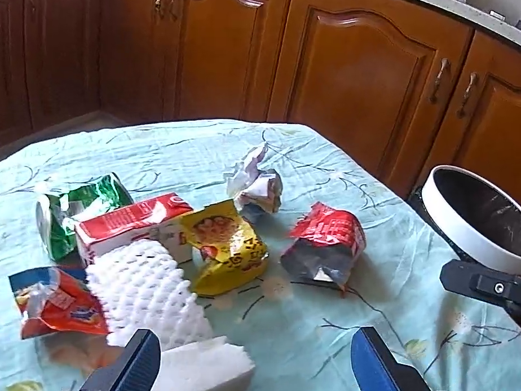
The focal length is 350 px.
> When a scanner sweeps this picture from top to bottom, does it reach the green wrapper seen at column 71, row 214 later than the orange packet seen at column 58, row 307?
no
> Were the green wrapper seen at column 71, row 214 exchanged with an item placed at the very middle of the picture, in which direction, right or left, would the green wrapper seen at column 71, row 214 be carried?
right
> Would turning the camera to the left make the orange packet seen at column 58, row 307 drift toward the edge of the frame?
no
